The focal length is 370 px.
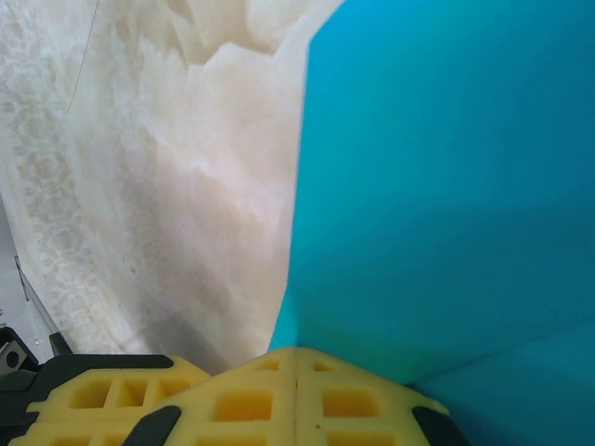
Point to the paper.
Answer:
(447, 184)

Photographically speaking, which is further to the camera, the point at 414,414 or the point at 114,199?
the point at 114,199

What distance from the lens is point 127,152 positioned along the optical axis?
0.141 metres

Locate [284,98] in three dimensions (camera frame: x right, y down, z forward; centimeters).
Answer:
(-0.3, -2.6, 7.7)

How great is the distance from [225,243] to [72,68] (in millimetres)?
122

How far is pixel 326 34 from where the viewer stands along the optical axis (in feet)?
0.214

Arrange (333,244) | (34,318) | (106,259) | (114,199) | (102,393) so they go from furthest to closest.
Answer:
(34,318) > (106,259) > (114,199) > (102,393) > (333,244)

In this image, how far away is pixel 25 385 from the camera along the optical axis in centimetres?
11.2

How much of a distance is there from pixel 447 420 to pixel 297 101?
2.48 inches

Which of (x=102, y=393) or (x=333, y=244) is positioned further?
(x=102, y=393)

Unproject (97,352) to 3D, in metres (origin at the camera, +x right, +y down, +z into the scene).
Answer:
(-0.150, 0.097, 0.273)

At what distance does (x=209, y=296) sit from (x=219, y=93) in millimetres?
64

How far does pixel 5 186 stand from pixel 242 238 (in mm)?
443

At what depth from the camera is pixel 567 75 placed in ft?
0.139

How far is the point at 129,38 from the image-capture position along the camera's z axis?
0.387 ft

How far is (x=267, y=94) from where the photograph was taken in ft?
0.261

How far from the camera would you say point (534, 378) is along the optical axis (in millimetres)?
54

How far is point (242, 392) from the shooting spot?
0.070m
